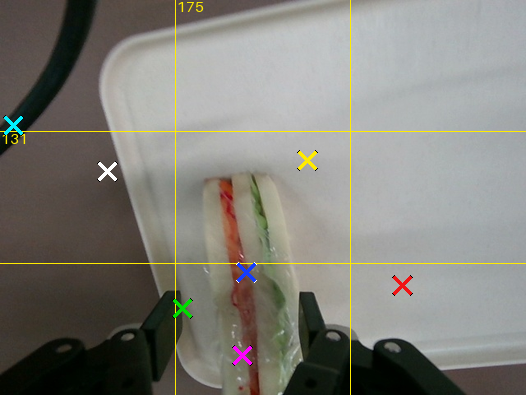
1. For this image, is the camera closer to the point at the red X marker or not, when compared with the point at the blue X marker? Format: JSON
{"value": false}
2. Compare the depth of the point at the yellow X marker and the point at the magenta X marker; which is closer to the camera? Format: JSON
{"value": "point at the magenta X marker"}
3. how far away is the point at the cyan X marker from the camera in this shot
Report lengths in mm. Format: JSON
{"value_mm": 221}
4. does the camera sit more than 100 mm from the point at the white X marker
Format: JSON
{"value": true}
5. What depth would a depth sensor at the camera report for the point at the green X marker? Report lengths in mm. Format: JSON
{"value_mm": 252}
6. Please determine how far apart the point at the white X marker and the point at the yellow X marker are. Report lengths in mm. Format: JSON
{"value_mm": 142}
